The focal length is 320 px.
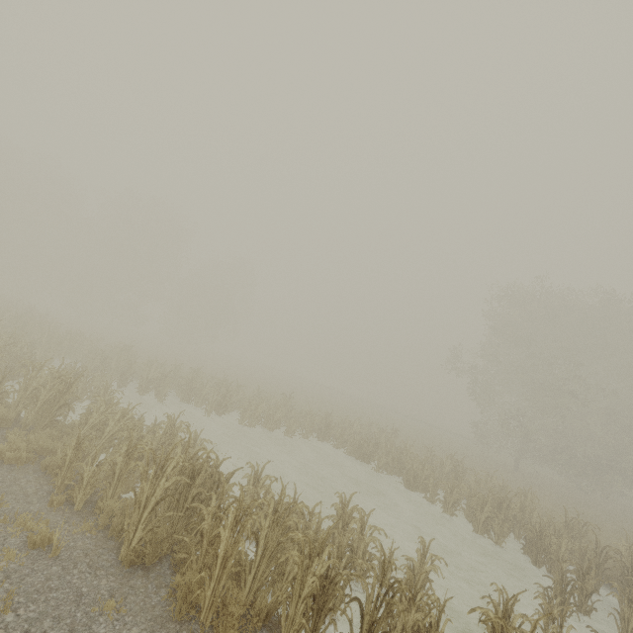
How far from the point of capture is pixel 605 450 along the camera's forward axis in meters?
25.2

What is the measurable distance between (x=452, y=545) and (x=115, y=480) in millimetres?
11681

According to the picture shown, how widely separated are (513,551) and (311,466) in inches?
348

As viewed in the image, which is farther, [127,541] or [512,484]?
[512,484]

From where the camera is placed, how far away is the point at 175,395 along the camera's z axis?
19406mm

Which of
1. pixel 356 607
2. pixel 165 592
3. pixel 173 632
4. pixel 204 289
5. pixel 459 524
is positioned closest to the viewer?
pixel 173 632

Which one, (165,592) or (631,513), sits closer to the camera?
(165,592)

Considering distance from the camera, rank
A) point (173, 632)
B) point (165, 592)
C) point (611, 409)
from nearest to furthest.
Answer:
point (173, 632) → point (165, 592) → point (611, 409)

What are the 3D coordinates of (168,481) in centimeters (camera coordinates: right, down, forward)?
(-260, 290, 557)

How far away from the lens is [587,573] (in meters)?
8.99

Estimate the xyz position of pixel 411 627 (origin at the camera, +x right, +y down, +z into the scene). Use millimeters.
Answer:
(1712, 5578, 5676)

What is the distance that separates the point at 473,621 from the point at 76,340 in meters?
21.2

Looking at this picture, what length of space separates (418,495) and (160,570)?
13121 mm

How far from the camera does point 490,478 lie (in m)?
16.8

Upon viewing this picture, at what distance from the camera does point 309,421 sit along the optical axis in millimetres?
18375

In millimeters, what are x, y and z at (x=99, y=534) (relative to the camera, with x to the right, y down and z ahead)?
(-3952, 3970, 5762)

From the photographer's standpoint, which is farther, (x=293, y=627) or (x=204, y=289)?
(x=204, y=289)

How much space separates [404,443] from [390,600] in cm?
1553

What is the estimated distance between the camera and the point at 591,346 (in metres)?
26.1

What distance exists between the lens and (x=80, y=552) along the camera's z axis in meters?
5.24
